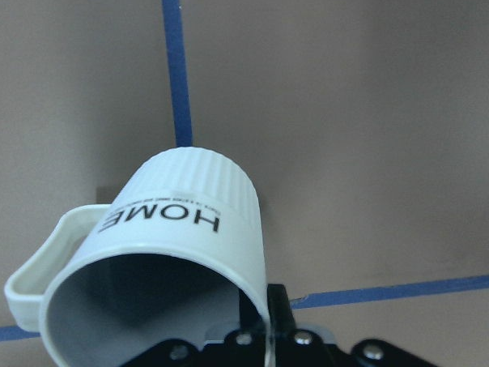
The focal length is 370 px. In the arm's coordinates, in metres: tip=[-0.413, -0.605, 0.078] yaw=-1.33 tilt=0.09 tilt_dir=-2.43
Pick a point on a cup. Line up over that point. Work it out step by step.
Cup: pixel (87, 304)
Where the gripper would land: (246, 241)
Error right in the image ≈ -0.075 m
Error up in the image ≈ 0.001 m
Image right, in the arm's axes = (cos(yaw), sin(yaw)) = (cos(-1.33), sin(-1.33)) = (0.238, -0.971)
Image up, in the arm's axes = (-sin(yaw), cos(yaw)) = (0.971, 0.238)
Move = error right · image right + error up · image up = -0.075 · (0.238, -0.971) + 0.001 · (0.971, 0.238) = (-0.017, 0.073) m
Goal = tip + move = (-0.413, -0.605) + (-0.017, 0.073) = (-0.430, -0.532) m
Distance to move = √((-0.017)² + 0.073²) = 0.075 m
Lined up already (within 0.02 m)? 0.075 ≥ 0.02, so no
